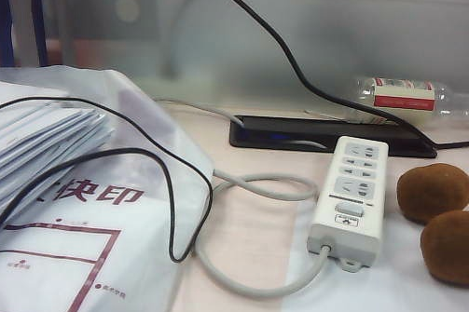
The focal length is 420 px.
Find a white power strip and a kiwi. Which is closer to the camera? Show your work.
White power strip: pixel (349, 212), depth ≈ 35.6 cm
Kiwi: pixel (467, 247), depth ≈ 30.9 cm
Compare the depths: 30.9 < 35.6
Closer: kiwi
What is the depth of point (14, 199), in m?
0.324
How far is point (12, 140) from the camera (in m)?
0.339
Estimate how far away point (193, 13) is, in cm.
59.7
